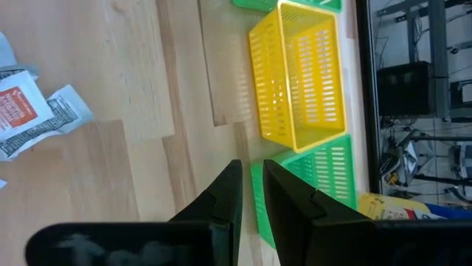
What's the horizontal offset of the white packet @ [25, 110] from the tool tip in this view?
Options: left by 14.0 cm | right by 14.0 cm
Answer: left by 14.0 cm
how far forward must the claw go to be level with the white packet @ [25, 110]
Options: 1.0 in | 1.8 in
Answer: 1.8 in
